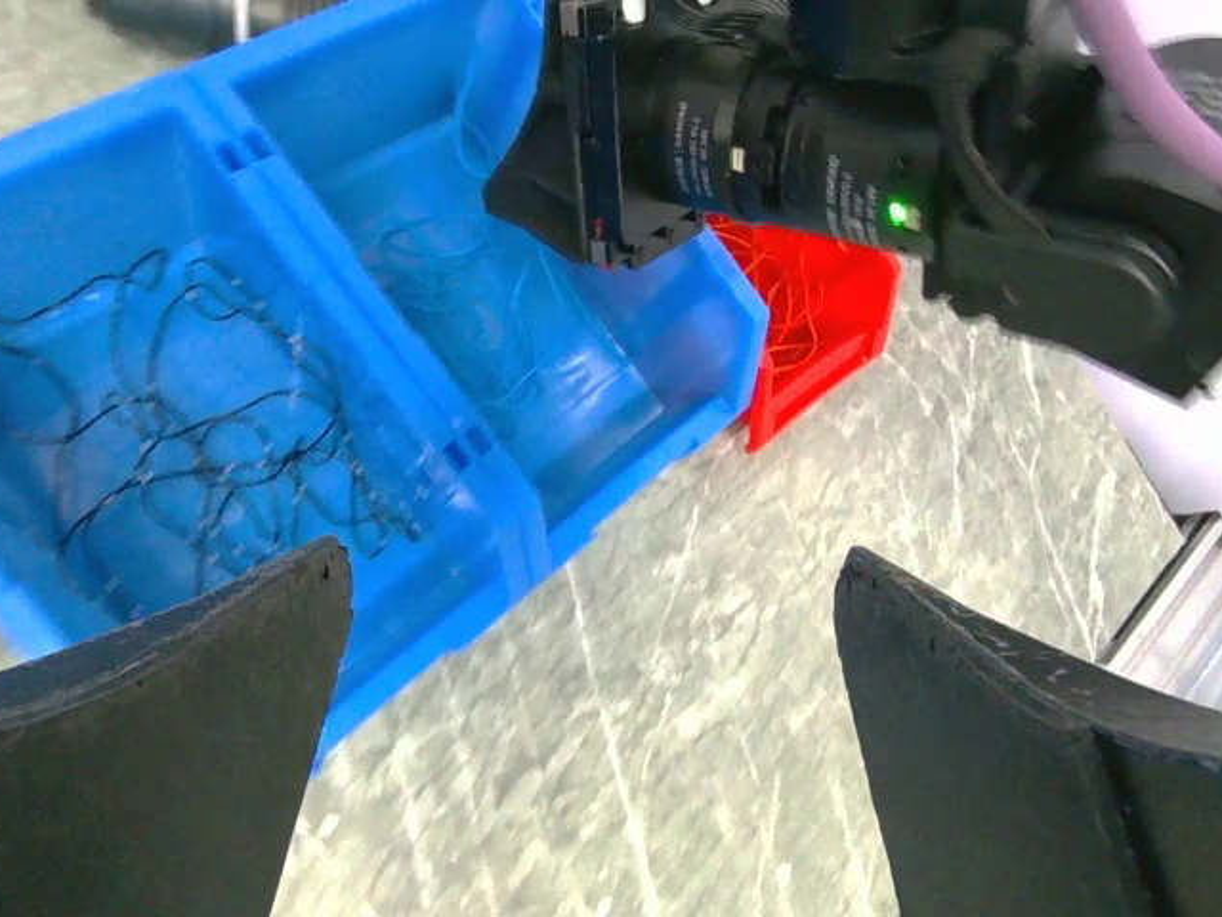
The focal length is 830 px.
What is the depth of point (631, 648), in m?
0.44
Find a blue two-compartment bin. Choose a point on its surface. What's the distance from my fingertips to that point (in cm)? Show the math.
Where the fingertips would meet: pixel (592, 560), depth ≈ 14.9 cm
Blue two-compartment bin: pixel (203, 344), depth ≈ 37.8 cm
Forward = object depth - fingertip depth = 37.8 - 14.9 = 22.9 cm
Right of the fingertips ≈ -18.9 cm
Down from the fingertips ≈ -7.2 cm
Distance = √(forward² + right² + down²) = √(22.9² + (-18.9)² + (-7.2)²) = 30.6 cm
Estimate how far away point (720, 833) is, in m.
0.44
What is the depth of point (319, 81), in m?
0.34
